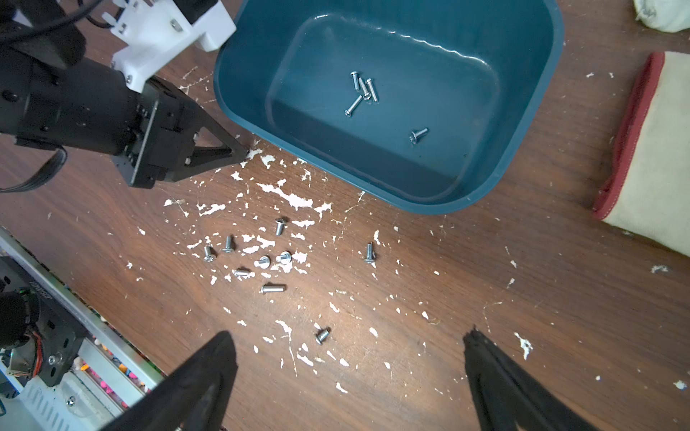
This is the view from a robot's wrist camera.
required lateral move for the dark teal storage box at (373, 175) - right
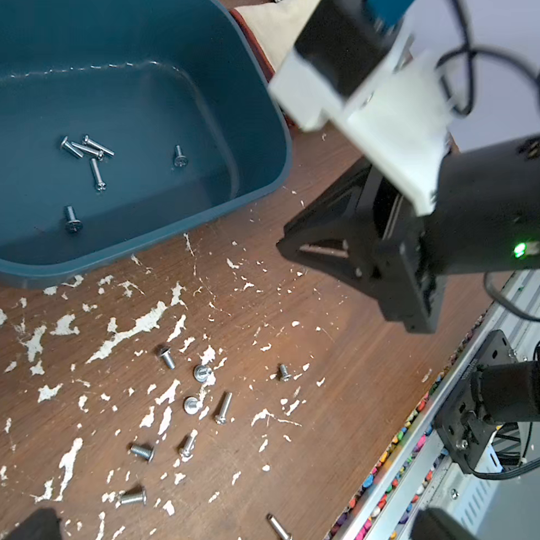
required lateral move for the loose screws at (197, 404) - left
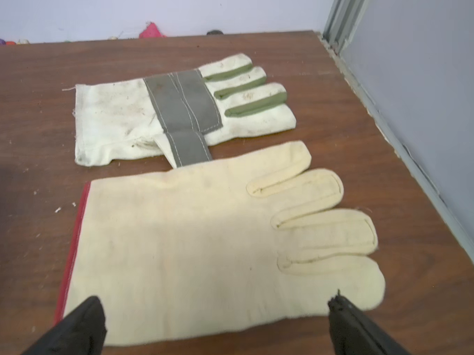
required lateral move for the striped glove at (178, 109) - left
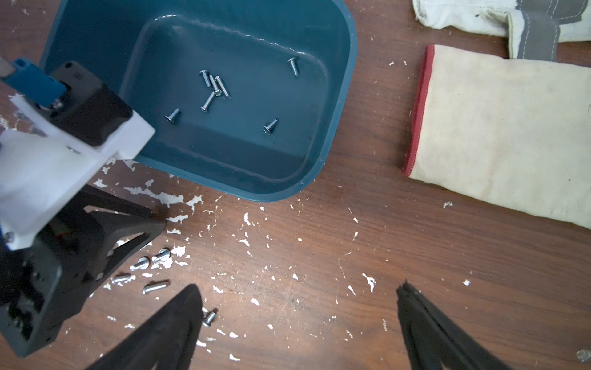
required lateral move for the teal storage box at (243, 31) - left
